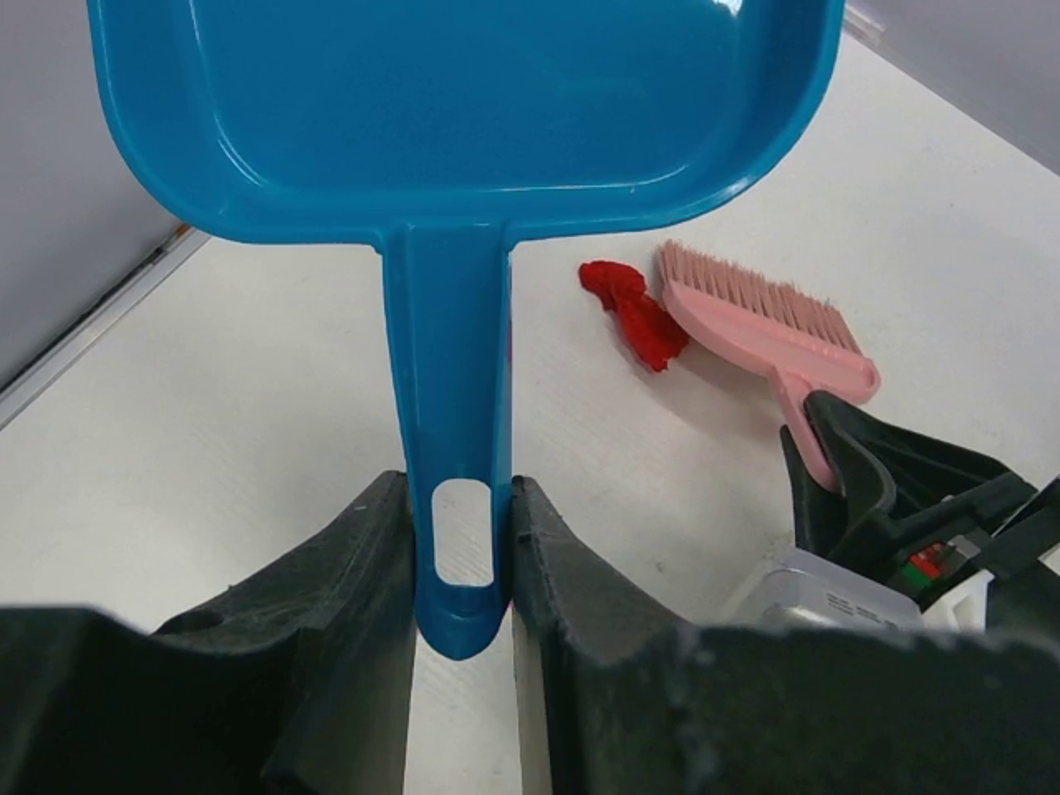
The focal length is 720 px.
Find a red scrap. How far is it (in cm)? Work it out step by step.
Pixel: (653, 335)
Edges: (596, 260), (671, 357)
Size in the image = √((671 - 596)² + (357 - 260)²) = 123 px
Real size ≈ 7.0 cm
Depth = focal length × real size / size in the image = 720 × 7.0 / 123 = 41.0 cm
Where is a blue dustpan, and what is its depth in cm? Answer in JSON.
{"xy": [439, 131], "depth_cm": 11.5}
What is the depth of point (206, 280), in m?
0.376
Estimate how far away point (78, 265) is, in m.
0.368
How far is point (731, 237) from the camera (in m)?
0.446
